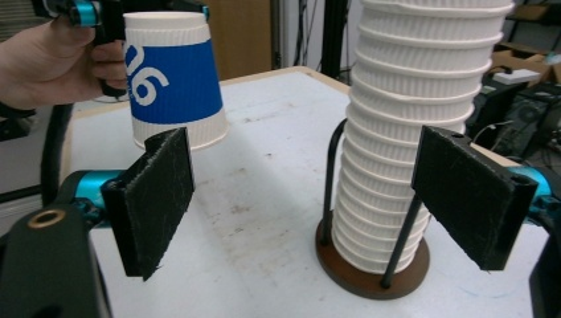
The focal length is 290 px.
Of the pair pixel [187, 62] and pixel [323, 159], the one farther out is pixel [323, 159].
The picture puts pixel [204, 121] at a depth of 21.4 centimetres.
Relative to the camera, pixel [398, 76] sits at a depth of 15.8 centimetres.
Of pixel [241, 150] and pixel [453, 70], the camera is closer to pixel [453, 70].
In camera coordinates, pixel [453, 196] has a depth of 8.8 centimetres.
